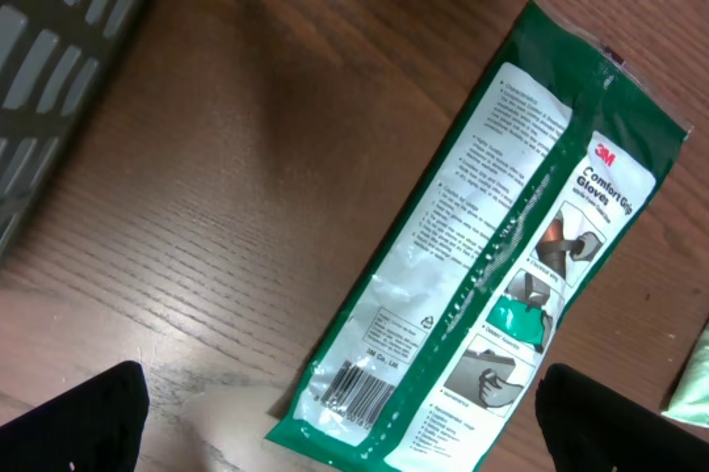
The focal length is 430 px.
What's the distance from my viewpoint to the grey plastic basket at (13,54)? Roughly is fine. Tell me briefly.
113 millimeters or so.
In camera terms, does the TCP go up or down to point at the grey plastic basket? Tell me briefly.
Move the hand up.
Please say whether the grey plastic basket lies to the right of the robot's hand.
No.
